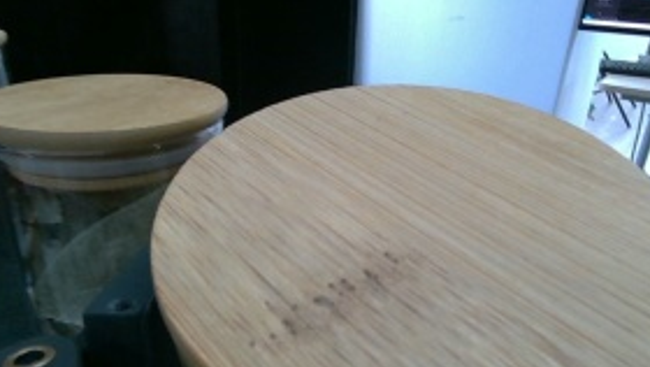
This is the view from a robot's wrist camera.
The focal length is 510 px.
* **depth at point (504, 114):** 10.2 cm
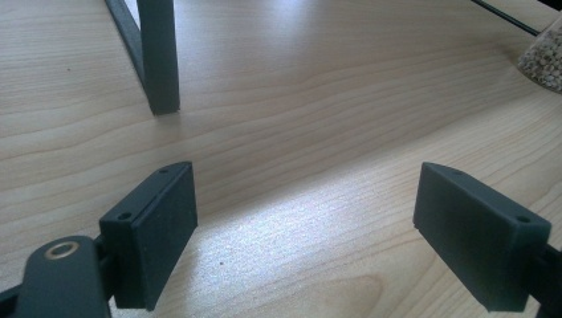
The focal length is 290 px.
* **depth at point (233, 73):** 18.6 cm
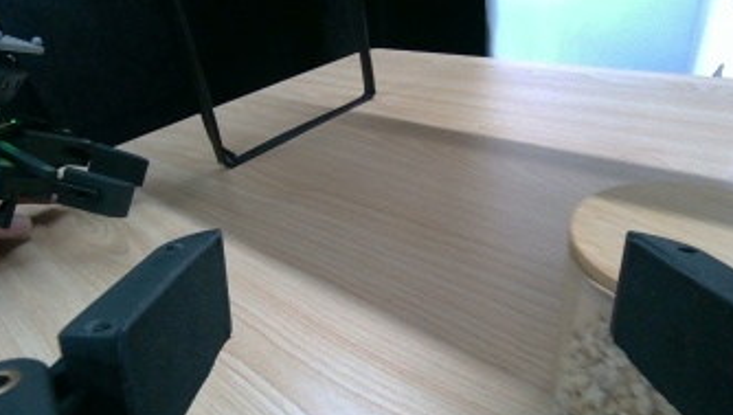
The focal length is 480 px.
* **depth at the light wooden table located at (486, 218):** 30.4 cm
